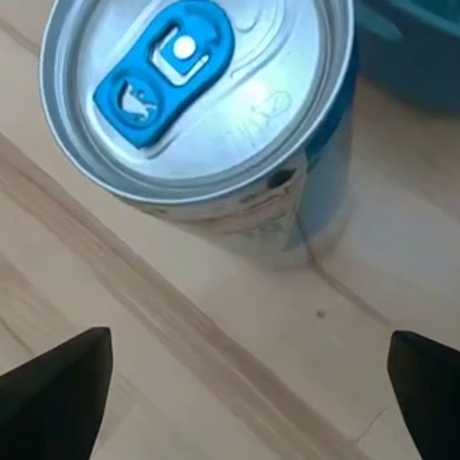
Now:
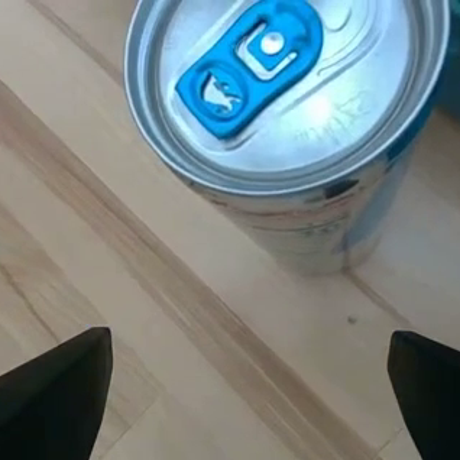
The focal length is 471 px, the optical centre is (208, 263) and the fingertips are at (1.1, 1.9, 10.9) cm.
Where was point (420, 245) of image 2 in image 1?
[383, 234]
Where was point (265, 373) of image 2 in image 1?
[241, 373]
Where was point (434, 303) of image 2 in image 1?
[402, 291]
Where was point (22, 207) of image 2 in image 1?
out of view
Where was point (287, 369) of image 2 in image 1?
[262, 368]
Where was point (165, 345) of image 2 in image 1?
[140, 351]
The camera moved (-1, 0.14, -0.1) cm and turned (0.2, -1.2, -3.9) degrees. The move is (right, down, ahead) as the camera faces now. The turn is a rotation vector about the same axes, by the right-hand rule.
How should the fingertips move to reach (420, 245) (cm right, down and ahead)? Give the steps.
Same point in image 1: (383, 234)
Lens distortion: small
With the camera's turn undone = (383, 234) rotated by (-0.2, 1.2, 3.9) degrees = (396, 248)
Parallax in x = 396 - 420 = -24 px
Pixels from centre = 396 - 208 = 188 px
Depth = (focal length * move right - pixels from centre * move ahead) / parallax = (471 * (-1) - 188 * (-0.1)) / (-24) = (-471 - (-18.8)) / (-24) = -452.2 / (-24) = 18.8 cm
Right of the camera = (x - centre x) * depth / focal length = (420 - 208) * 18.8 / 471 = 8.5 cm
Down from the camera = (y - centre y) * depth / focal length = (245 - 263) * 18.8 / 471 = -0.7 cm
From the fingertips = (right, down, depth) - fingertips = (8.5, -0.7, 18.8) - (1.1, 1.9, 10.9) = (7.4, -2.6, 7.9) cm
If I closed now, would that point be between the fingertips? no
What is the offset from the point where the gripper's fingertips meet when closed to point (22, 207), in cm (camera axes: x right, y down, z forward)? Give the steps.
Same point in image 1: out of view, so can't triangulate
Depth: about 24.7 cm
Right of the camera = (x - centre x) * depth / focal length = (22 - 208) * 24.7 / 471 = -9.8 cm
Down from the camera = (y - centre y) * depth / focal length = (207 - 263) * 24.7 / 471 = -2.9 cm
From the fingertips = (right, down, depth) - fingertips = (-9.8, -2.9, 24.7) - (1.1, 1.9, 10.9) = (-10.9, -4.8, 13.8) cm
If I closed now, would that point be between the fingertips? no
